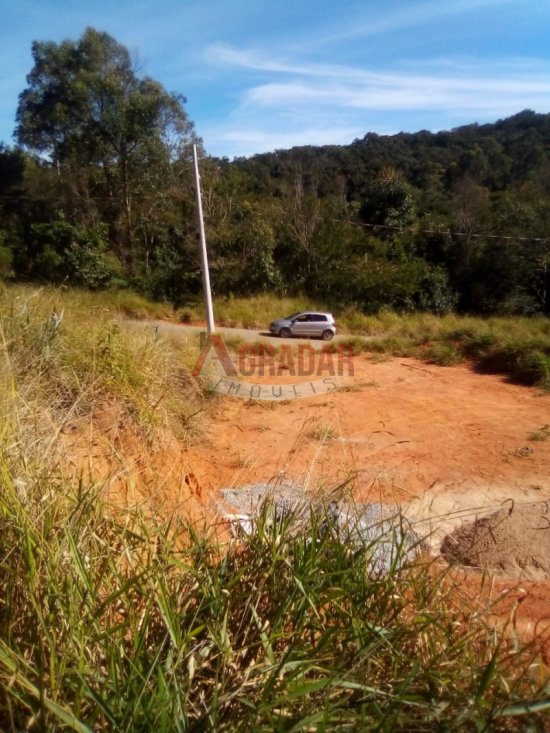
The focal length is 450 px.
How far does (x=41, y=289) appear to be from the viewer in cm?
516

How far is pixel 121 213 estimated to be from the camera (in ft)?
71.5

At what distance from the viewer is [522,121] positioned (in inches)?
1289

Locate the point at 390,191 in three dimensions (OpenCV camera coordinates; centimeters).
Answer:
(541, -819, 2108)

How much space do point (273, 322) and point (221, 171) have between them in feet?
42.9

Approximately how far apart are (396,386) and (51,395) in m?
7.11

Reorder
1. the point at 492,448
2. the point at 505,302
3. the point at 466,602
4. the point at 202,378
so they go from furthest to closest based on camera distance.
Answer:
1. the point at 505,302
2. the point at 202,378
3. the point at 492,448
4. the point at 466,602

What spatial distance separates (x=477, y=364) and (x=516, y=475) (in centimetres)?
634

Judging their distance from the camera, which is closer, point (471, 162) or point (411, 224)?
point (411, 224)

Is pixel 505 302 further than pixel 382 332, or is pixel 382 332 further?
pixel 505 302

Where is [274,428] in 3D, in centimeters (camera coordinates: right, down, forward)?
(-1, 91, 662)

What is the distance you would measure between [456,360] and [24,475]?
1076 cm

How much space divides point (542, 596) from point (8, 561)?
3342mm

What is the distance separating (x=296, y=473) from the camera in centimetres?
474

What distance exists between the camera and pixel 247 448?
5812mm

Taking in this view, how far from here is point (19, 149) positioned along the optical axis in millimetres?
24516

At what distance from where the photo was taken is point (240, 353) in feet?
40.2

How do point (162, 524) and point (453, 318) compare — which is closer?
point (162, 524)

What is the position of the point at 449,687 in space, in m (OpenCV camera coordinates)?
(0.50, 0.92, 1.29)

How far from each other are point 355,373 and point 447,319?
6.15 metres

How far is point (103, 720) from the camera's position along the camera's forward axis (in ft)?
3.80

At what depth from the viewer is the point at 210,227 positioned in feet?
70.8

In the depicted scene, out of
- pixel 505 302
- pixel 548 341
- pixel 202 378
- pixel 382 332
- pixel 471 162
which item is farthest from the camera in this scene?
pixel 471 162
